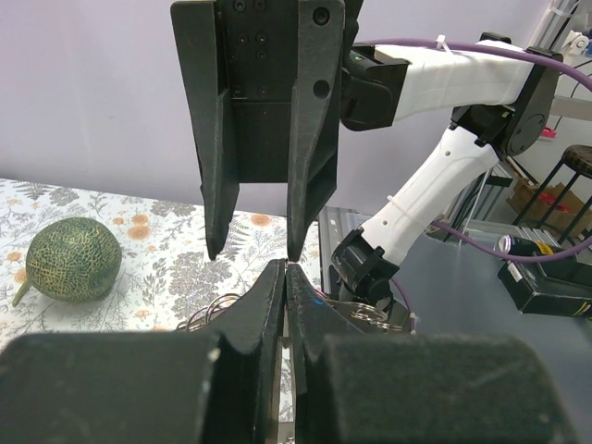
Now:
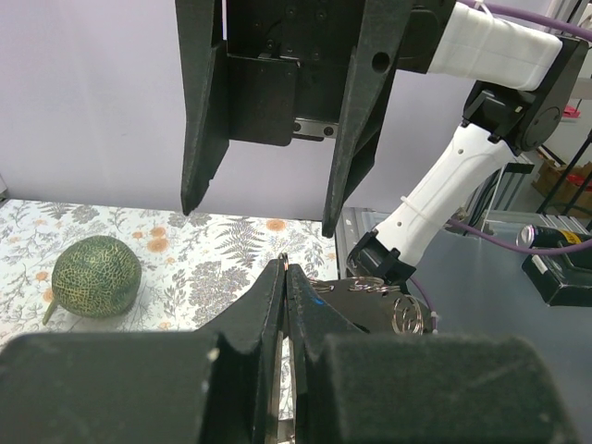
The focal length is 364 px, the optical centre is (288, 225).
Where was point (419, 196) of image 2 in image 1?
[405, 196]
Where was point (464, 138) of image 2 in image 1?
[452, 140]
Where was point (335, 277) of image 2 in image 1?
[318, 275]
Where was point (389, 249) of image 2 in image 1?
[374, 247]
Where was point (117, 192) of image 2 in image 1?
[98, 177]
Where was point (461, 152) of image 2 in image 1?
[448, 154]
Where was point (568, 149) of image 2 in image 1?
[542, 169]
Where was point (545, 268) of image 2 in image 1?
[520, 277]
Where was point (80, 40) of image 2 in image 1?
[72, 15]
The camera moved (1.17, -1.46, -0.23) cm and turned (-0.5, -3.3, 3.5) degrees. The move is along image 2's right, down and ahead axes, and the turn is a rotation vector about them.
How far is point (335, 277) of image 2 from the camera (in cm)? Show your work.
In image 1: (318, 275)
Lens distortion: small
Without the rotation = (318, 275) rotated by (0.5, 3.3, -3.5) degrees = (342, 270)
Parallax in x = 342 − 335 = 7 px, too small to triangulate
Estimated depth ≈ 66.0 cm
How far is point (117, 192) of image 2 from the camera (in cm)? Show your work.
In image 1: (98, 177)
Lens distortion: small
Without the rotation = (98, 177) rotated by (0.5, 3.3, -3.5) degrees = (121, 186)
Parallax in y = 186 − 192 = -6 px, too small to triangulate
Estimated depth ≈ 80.9 cm
